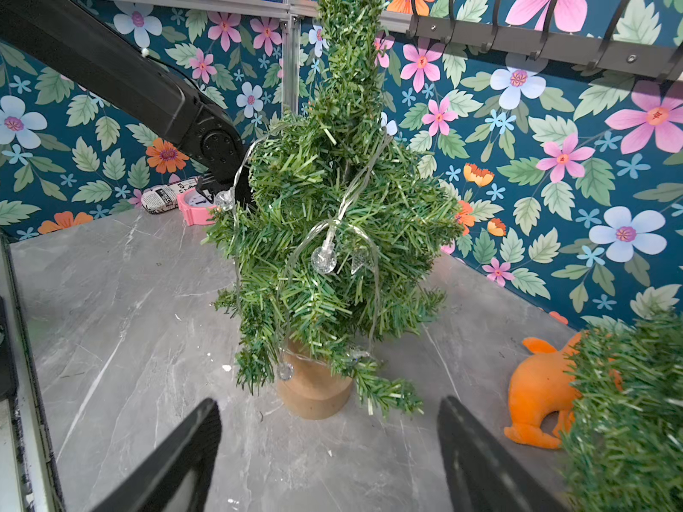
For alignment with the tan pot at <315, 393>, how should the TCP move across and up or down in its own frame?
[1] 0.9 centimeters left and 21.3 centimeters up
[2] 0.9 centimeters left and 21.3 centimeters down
2
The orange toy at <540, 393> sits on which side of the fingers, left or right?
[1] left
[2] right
2
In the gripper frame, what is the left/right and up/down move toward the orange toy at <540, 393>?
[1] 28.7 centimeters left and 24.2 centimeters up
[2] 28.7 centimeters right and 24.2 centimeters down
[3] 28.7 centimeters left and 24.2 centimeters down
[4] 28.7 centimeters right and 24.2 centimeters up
2
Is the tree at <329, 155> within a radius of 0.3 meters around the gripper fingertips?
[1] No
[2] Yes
2
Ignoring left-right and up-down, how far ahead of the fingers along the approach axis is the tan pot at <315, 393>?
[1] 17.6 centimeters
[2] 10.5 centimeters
1
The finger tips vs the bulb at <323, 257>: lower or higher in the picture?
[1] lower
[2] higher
1
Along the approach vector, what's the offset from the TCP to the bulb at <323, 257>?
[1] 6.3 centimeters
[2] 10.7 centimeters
2
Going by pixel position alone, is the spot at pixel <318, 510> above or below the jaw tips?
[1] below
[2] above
1
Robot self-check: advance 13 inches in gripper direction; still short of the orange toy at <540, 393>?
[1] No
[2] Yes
1
